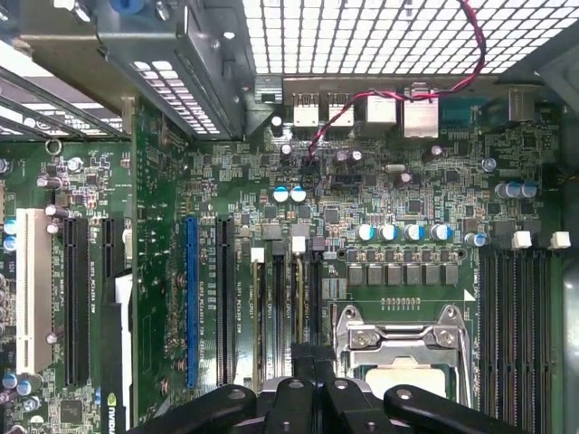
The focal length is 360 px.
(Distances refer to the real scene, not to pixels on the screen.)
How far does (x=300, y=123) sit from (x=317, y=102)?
0.043 ft

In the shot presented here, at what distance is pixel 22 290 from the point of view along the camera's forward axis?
0.181 m

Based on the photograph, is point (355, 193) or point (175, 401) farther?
point (355, 193)

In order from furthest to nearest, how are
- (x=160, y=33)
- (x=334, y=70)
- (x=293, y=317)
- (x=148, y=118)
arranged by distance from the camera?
(x=293, y=317), (x=334, y=70), (x=148, y=118), (x=160, y=33)

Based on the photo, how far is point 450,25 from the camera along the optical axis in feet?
0.396

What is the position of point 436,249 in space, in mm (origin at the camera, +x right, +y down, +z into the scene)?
(82, 15, 197)

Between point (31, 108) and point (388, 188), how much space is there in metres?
0.173

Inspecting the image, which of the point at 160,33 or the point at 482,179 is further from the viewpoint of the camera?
the point at 482,179

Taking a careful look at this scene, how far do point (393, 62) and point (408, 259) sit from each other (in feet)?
0.334

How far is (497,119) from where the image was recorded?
18.3cm

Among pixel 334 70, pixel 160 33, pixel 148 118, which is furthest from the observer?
pixel 334 70

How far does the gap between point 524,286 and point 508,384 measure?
5.5cm

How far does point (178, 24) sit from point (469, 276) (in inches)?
7.30

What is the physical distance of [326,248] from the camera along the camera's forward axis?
0.646 feet

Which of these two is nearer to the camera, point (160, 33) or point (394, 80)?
point (160, 33)

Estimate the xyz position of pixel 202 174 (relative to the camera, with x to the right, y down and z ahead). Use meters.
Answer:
(-0.047, -0.027, 0.198)

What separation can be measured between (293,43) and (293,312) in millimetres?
130

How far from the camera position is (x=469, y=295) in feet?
0.647

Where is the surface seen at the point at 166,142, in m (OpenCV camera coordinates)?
(-0.053, -0.034, 0.154)

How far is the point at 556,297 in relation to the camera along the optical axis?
0.197 meters

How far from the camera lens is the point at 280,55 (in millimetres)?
143

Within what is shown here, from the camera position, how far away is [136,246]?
0.126 metres

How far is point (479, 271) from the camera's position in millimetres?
197
